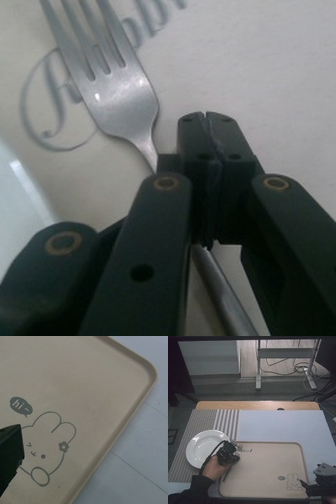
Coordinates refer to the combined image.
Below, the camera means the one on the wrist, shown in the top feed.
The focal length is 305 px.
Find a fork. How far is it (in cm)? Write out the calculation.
Pixel: (121, 98)
Edge pixels: (81, 93), (140, 64)
Size in the image = √((140 - 81)² + (93 - 64)²) = 66 px
True size ≈ 2.4 cm
Depth = focal length × true size / size in the image = 305 × 2.4 / 66 = 11.1 cm
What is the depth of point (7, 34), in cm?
10.7
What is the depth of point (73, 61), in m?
0.109
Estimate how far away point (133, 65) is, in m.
0.112
